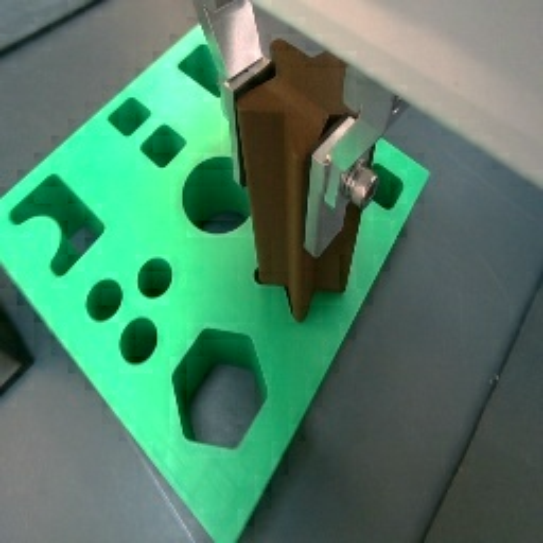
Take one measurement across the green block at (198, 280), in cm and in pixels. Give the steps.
True size ≈ 23.3 cm
Opposite edges: (26, 178), (332, 360)
Apparent size = √((332 - 26)² + (360 - 178)²) = 356 px
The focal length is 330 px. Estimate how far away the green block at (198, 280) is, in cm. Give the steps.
Distance from the camera = focal length · true size / apparent size = 330 · 23.3 / 356 = 21.6 cm
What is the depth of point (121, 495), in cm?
20.4
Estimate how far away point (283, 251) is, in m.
0.171
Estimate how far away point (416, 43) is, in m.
0.066
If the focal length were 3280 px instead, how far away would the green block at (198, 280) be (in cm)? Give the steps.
Distance from the camera = focal length · true size / apparent size = 3280 · 23.3 / 356 = 214.7 cm
